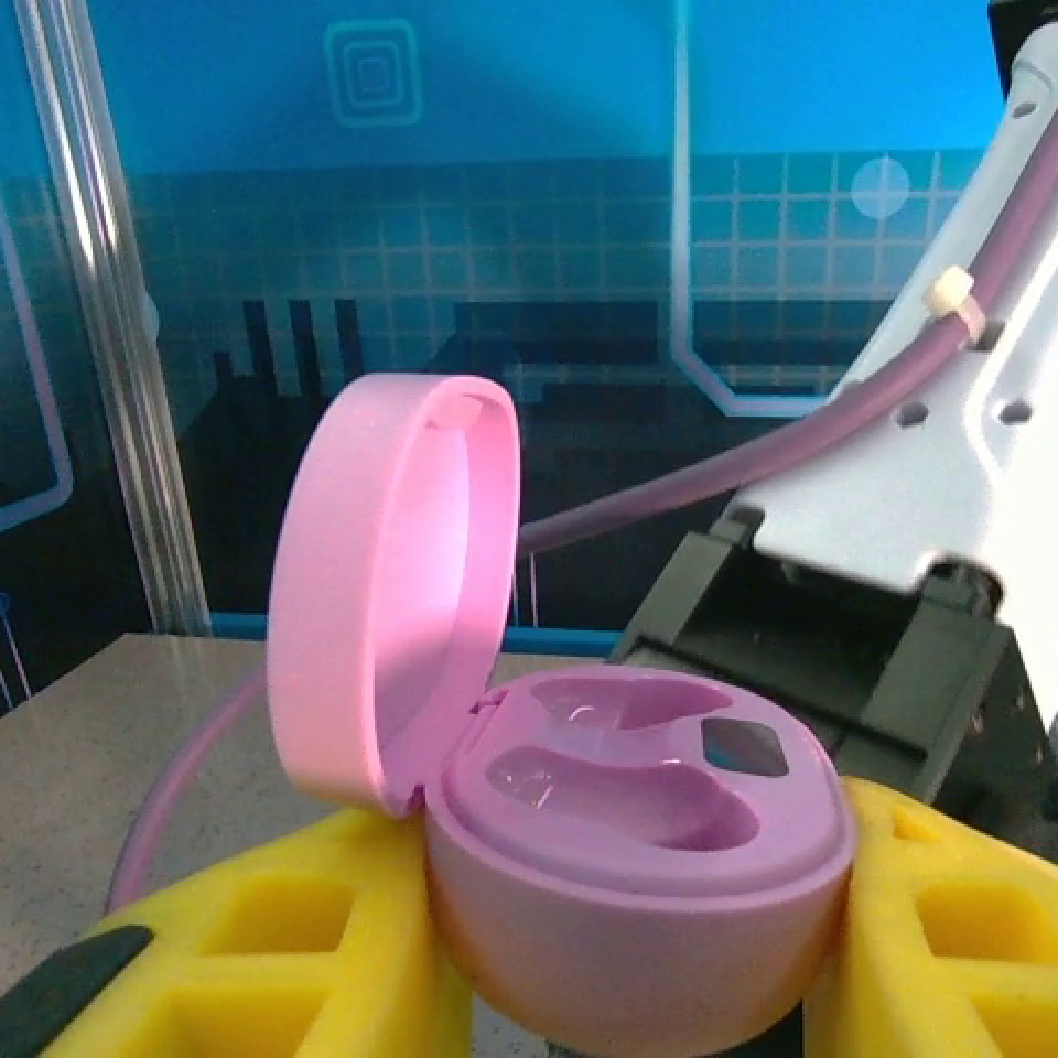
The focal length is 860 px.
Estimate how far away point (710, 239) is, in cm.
68.1
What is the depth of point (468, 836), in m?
0.069
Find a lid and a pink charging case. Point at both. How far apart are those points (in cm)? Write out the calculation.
Lid: at (389, 472), depth: about 6.7 cm
Pink charging case: at (662, 898), depth: about 6.3 cm
Offset across the image: about 3.8 cm
Depth offset = 6.7 - 6.3 = 0.4 cm
Distance = sqrt(offset across the image^2 + depth offset^2) = sqrt(3.8^2 + 0.4^2) = 3.8 cm
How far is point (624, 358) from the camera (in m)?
0.721
